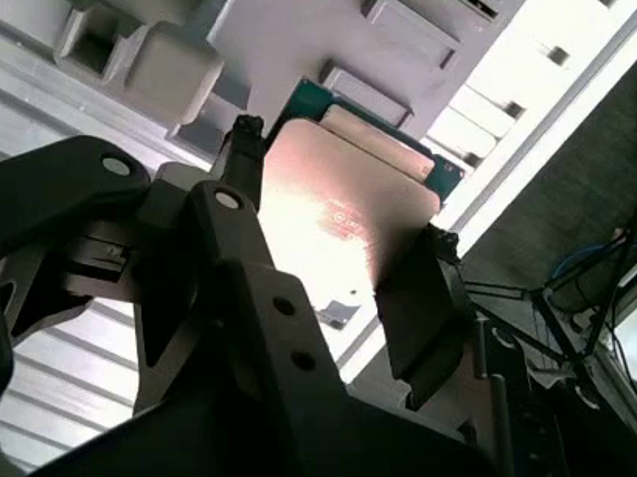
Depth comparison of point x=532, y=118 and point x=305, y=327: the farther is point x=532, y=118.
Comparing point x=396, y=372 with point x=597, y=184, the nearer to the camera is point x=396, y=372.
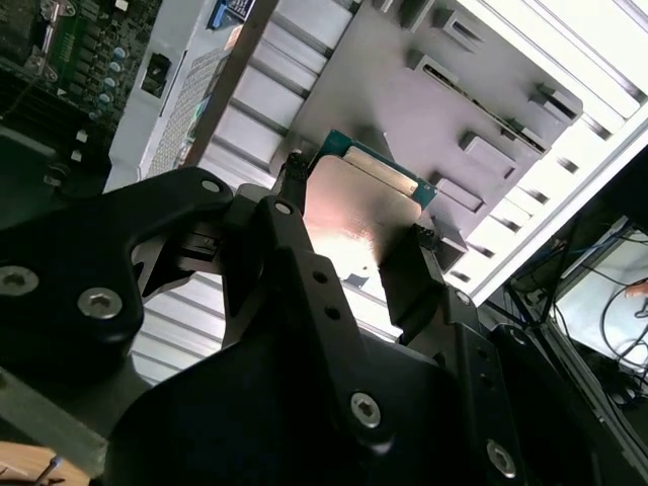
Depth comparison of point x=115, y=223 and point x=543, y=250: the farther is point x=543, y=250.
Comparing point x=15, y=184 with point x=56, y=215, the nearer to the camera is point x=56, y=215.
